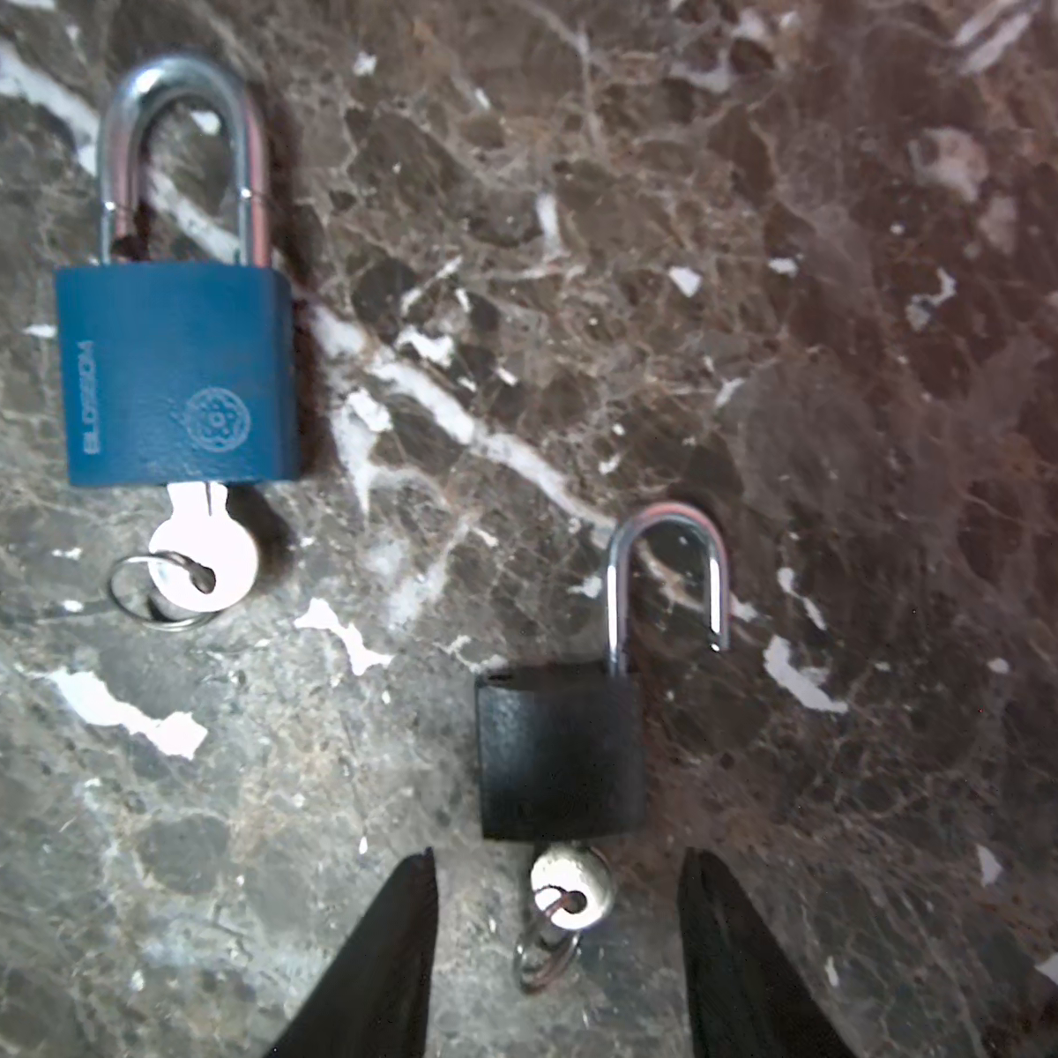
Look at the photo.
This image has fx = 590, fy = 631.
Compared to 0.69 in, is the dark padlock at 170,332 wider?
Yes.

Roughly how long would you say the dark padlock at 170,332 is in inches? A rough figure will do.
3 in.

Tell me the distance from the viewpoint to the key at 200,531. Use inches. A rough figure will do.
4 in.

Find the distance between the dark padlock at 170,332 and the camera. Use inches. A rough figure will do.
4 in.

